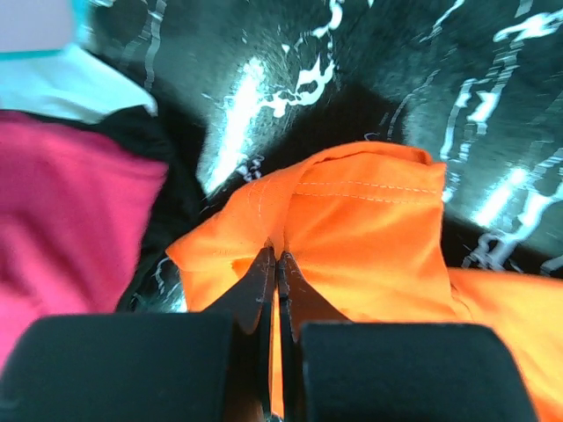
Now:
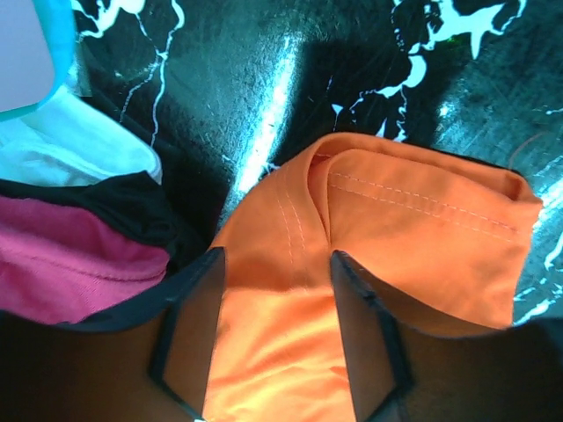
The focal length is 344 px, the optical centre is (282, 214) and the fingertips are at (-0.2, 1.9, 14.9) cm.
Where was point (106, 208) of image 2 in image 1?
[116, 133]
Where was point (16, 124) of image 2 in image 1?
[23, 66]
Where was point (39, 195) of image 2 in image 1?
[63, 122]
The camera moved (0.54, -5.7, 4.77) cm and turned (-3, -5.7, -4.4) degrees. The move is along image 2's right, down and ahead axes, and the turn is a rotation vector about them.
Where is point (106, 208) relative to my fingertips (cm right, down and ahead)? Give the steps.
In image 1: (116, 133)
Lens distortion: small
Corrected for the turn = (116, 133) rotated by (3, 5.7, 4.4) degrees = (161, 107)
Shift in y = 107 − 208 = -101 px
Pixels from centre = 107 − 214 = -107 px
Depth = (focal length × move down − pixels from centre × move ahead) ÷ shift = (344 × (-5.7) − (-107) × 4.77) ÷ (-101) = (-1960.8 − (-510.39)) ÷ (-101) = -1450.41 ÷ (-101) = 14.4 cm
Right of the camera = (x − centre x) × depth ÷ focal length = (106 − 282) × 14.4 ÷ 344 = -7.4 cm
Down from the camera = (y − centre y) × depth ÷ focal length = (208 − 214) × 14.4 ÷ 344 = -0.3 cm
Offset = (right, down, depth) − fingertips = (-7.4, -0.3, 14.4) − (-0.2, 1.9, 14.9) = (-7.2, -2.2, -0.5) cm
Between the fingers? no
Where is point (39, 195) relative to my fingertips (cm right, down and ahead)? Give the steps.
In image 1: (63, 122)
Lens distortion: small
Corrected for the turn = (63, 122) rotated by (3, 5.7, 4.4) degrees = (113, 93)
Shift in y = 93 − 195 = -102 px
Pixels from centre = 93 − 214 = -121 px
Depth = (focal length × move down − pixels from centre × move ahead) ÷ shift = (344 × (-5.7) − (-121) × 4.77) ÷ (-102) = (-1960.8 − (-577.17)) ÷ (-102) = -1383.63 ÷ (-102) = 13.6 cm
Right of the camera ≈ -9.8 cm
Down from the camera ≈ -0.7 cm
Offset = (right, down, depth) − fingertips = (-9.8, -0.7, 13.6) − (-0.2, 1.9, 14.9) = (-9.6, -2.6, -1.3) cm
Between the fingers? no
